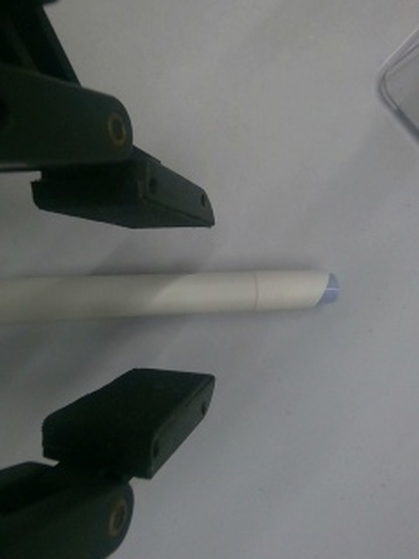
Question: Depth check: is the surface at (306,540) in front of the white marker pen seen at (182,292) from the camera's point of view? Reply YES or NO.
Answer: NO

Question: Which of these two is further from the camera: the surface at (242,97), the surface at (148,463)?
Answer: the surface at (242,97)

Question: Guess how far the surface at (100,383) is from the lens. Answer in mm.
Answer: ~122 millimeters

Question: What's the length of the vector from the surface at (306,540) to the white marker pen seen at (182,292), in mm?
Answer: ~103 millimeters

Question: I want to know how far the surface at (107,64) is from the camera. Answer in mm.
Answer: ~116 millimeters

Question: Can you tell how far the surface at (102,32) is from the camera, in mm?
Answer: ~115 millimeters

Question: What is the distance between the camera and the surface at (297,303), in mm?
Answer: ~120 millimeters

